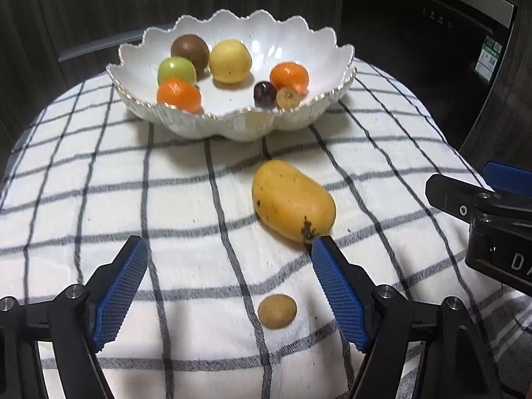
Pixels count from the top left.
To place the kiwi at (188, 46) at the yellow mango at (290, 202), which direction across the image would it travel, left or right? -> Right.
How must the lemon at (229, 60) translate in the camera frame (left/right, up/down, forward/back) to arrive where the yellow mango at (290, 202) is? Roughly is fine. -> Right: 2 in, down: 6 in and back: 5 in.
Using the white scalloped bowl at (231, 115) as the anchor, which vertical direction in the image is the kiwi at (188, 46)? Answer up or down. -> Up.
With an aperture of 0.9 in, is the gripper too narrow for the yellow mango at (290, 202)? Answer yes or no. -> Yes.
Relative to where the kiwi at (188, 46) is, is the white scalloped bowl at (231, 115) closer to the lens or farther from it? -> Closer.
